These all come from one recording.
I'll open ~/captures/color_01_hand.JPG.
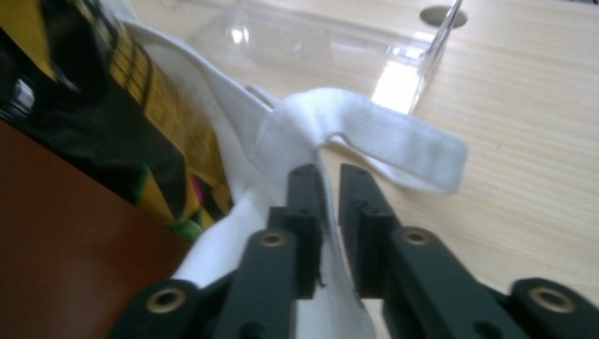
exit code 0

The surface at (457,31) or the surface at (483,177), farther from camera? The surface at (457,31).
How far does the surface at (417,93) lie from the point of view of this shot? 26.1 cm.
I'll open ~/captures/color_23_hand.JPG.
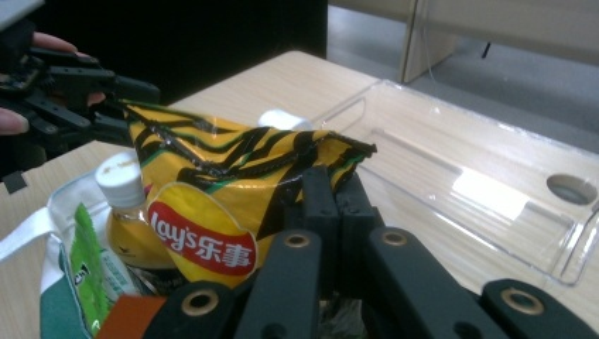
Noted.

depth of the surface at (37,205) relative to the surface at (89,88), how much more 10.3 cm.
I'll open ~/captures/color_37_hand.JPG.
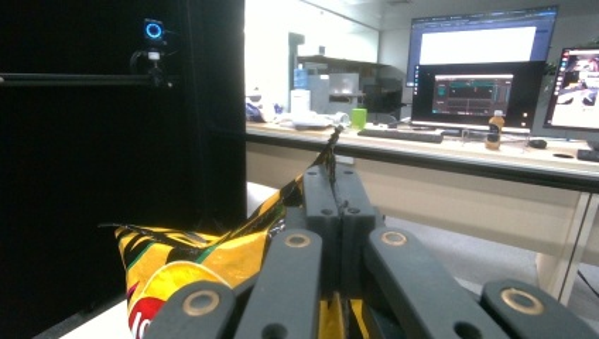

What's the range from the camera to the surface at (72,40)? 111.6 cm.
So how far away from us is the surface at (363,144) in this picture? 115.3 cm.
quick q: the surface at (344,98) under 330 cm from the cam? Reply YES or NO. NO.
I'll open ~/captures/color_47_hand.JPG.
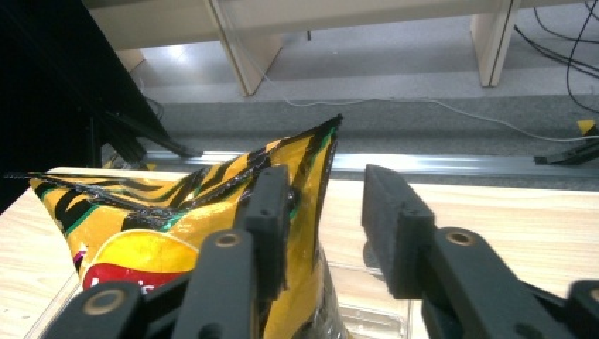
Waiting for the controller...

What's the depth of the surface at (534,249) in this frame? 25.4 cm.
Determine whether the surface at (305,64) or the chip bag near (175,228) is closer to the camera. The chip bag near (175,228).
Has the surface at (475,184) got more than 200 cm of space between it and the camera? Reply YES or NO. NO.
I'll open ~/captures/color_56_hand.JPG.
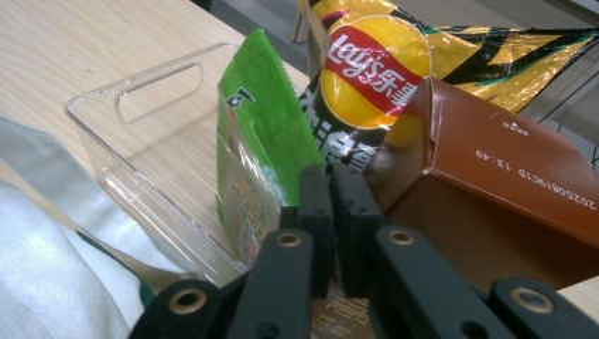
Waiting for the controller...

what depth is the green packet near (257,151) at 13.4 cm.
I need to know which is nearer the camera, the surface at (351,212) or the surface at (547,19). The surface at (351,212).
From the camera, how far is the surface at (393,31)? 15.0 cm.
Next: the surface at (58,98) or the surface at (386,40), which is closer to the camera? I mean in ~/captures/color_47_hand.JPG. The surface at (58,98).
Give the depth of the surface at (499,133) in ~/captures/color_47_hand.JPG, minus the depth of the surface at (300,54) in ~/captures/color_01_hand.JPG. 84.9 cm.
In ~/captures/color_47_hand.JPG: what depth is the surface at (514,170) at 103.2 cm.
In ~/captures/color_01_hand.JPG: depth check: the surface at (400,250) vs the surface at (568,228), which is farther The surface at (568,228).
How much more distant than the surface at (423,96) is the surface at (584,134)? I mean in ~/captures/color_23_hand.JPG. 81.4 cm.
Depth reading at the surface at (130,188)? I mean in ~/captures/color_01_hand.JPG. 12.2 cm.
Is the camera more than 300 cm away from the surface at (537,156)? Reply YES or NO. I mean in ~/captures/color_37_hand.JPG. NO.
